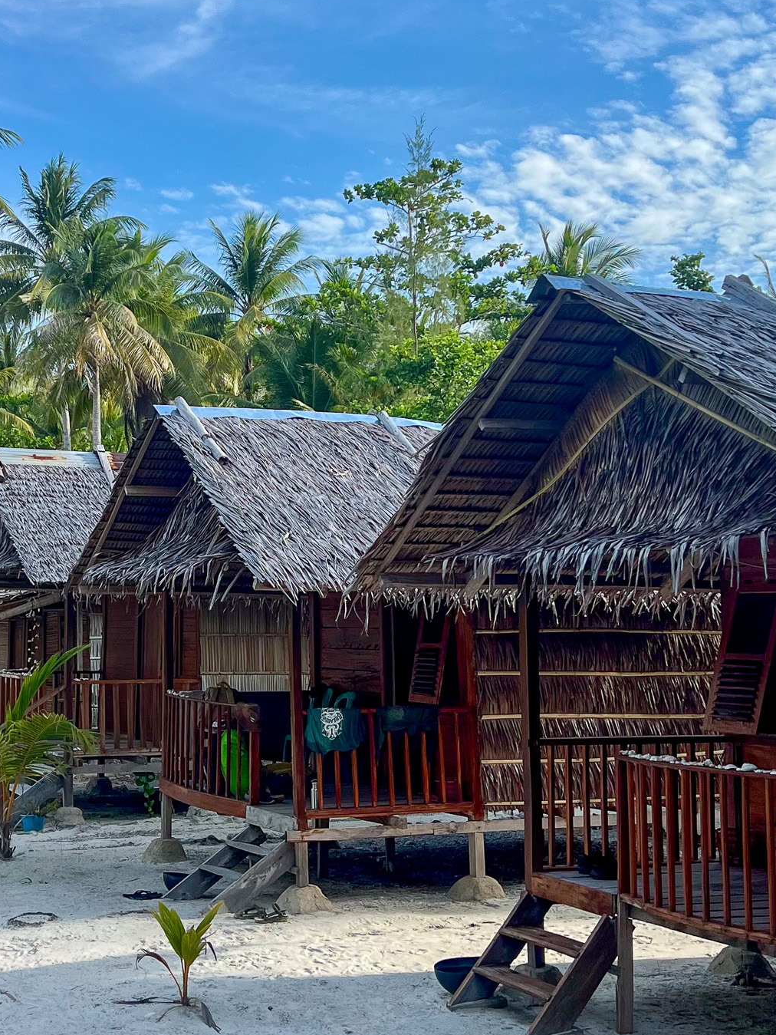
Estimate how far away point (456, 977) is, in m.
7.785
